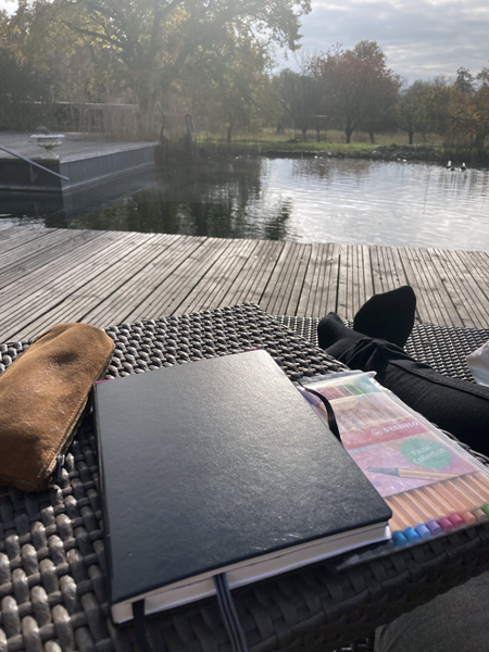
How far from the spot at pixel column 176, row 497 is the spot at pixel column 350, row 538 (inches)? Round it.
Best guess: 4 in.

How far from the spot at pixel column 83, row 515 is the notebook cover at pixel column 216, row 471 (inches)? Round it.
Best guess: 3 in.

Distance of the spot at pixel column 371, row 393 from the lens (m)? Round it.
It's roughly 0.54 m from the lens.

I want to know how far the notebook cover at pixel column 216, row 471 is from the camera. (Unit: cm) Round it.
42 cm, roughly.

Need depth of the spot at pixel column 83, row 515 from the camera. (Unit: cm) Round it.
The spot at pixel column 83, row 515 sits about 42 cm away.

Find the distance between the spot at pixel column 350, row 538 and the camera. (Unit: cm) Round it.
Roughly 39 cm.

